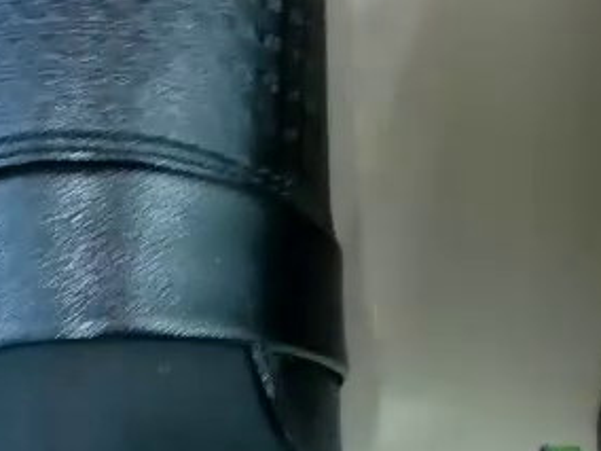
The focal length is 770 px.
depth of the bare table near x=464, y=153
Roughly is fine. Reply in plain English.
Depth: 179mm.
Which of the spot at x=599, y=206 and the spot at x=66, y=7 is at the greater distance from the camera? Reply in plain English.
That would be the spot at x=599, y=206.
What's the distance from my viewpoint to the spot at x=470, y=248? Roughly is fine. Reply in plain English.
About 189mm.
Can you tell if the spot at x=113, y=34 is closer to the camera than the spot at x=352, y=7?
Yep
How far back from the lens is the spot at x=24, y=1? Roughly is fine. Reply in plain English.
Roughly 106mm.
